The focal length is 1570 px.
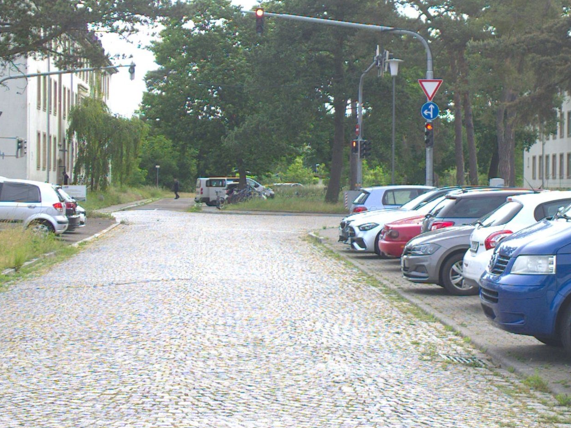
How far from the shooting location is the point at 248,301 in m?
20.0

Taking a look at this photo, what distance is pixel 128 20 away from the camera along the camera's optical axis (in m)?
58.3

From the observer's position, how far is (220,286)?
73.5ft

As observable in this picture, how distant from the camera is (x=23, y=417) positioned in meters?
10.2

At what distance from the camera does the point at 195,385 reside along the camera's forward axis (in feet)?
38.3

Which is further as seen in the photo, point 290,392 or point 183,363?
point 183,363

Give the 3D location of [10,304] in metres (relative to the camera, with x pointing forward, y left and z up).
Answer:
(19.48, 3.40, -1.12)

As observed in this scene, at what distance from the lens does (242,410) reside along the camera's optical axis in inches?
420

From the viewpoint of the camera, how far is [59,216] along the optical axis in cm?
3666

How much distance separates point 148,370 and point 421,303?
8.92 metres

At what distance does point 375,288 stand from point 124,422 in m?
14.0

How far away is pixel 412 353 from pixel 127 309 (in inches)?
187

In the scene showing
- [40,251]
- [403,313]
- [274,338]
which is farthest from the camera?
[40,251]

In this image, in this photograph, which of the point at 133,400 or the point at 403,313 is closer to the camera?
the point at 133,400

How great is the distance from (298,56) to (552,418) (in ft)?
223

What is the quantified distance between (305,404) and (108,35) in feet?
152

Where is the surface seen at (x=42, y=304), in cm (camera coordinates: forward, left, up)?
(1934, 299, -110)

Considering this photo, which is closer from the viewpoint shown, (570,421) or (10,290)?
(570,421)

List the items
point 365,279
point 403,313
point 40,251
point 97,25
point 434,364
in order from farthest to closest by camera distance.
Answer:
point 97,25 > point 40,251 > point 365,279 > point 403,313 > point 434,364

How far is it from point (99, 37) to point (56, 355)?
47.9m

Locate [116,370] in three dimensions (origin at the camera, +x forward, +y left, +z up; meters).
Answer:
(12.64, 1.36, -1.25)

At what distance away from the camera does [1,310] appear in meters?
18.6

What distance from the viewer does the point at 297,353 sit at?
47.1ft
